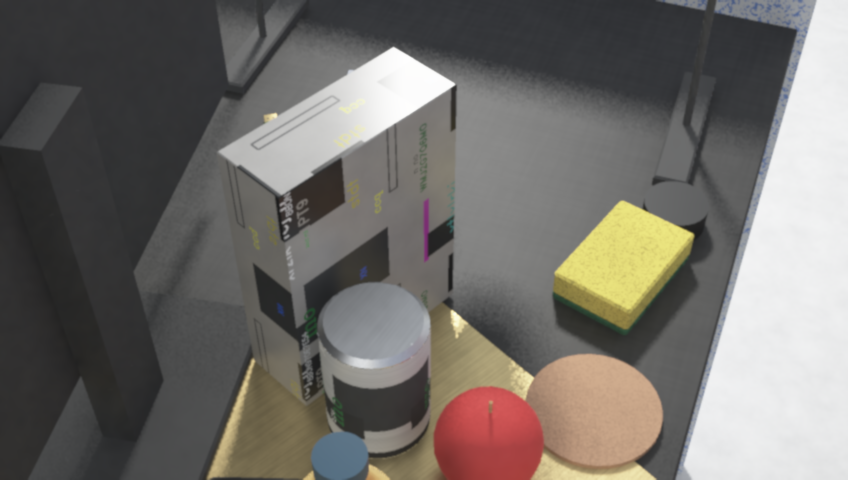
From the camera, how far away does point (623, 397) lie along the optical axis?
821 millimetres

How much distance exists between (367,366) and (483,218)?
281 mm

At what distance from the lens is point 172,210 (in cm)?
97.0

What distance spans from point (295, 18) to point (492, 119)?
251 millimetres

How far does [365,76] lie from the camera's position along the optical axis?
755mm

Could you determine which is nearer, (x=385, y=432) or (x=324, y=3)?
(x=385, y=432)

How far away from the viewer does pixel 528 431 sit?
2.408 ft

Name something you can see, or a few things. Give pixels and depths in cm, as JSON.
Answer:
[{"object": "box", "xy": [342, 206], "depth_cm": 72.4}, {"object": "can", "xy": [376, 366], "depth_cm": 71.2}]

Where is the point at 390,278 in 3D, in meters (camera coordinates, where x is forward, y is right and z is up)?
(0.815, -0.024, -0.028)

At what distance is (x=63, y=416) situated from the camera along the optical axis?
0.804m

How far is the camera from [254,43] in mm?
1120

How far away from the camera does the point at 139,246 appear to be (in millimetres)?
816

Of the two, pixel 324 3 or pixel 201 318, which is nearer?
pixel 201 318

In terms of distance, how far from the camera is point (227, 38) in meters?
1.146

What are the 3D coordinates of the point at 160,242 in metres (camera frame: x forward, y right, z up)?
(0.943, -0.221, -0.002)

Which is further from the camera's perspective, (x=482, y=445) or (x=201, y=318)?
(x=201, y=318)

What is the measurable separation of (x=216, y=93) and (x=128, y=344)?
0.268 m

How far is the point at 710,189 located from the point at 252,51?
0.461 metres
